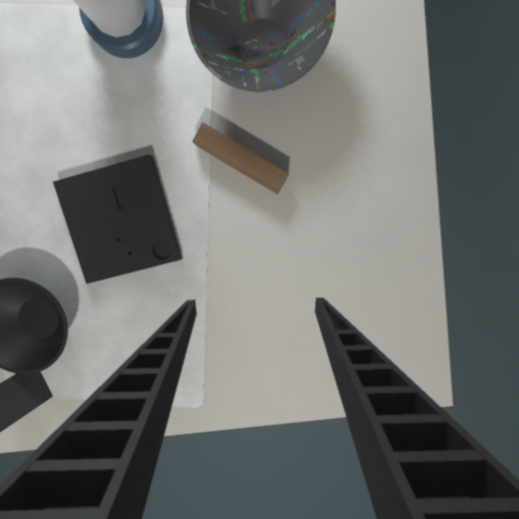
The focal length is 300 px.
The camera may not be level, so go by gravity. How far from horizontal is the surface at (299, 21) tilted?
49°
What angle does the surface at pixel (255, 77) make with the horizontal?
50°
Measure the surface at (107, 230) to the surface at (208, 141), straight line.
6 inches
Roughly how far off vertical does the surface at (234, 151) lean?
90°
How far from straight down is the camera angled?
8°
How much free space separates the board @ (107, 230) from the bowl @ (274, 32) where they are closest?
5 inches
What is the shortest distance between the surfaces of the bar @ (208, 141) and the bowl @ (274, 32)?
2 inches
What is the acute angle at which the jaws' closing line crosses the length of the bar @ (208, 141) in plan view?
31°
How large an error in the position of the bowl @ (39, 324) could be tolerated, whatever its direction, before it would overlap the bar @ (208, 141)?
10 inches
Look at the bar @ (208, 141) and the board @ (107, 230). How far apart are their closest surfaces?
2 inches
